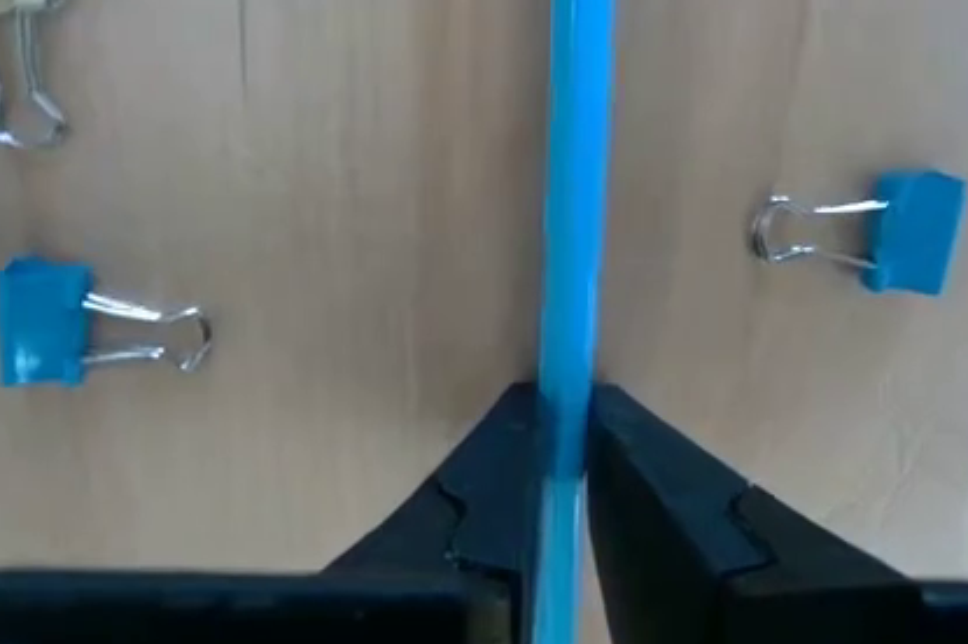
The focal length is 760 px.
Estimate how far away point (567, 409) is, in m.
0.090
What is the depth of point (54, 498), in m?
0.096
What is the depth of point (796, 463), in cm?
9.8
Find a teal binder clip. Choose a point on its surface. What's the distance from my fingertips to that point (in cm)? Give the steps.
Where the fingertips would meet: at (552, 420), depth ≈ 11.0 cm
Teal binder clip: at (913, 206), depth ≈ 8.6 cm
Ahead = object depth - fingertip depth = 8.6 - 11.0 = -2.4 cm
Right of the fingertips ≈ 3.9 cm
Down from the fingertips ≈ -2.8 cm
Distance = sqrt(ahead^2 + right^2 + down^2) = sqrt((-2.4)^2 + 3.9^2 + (-2.8)^2) = 5.4 cm
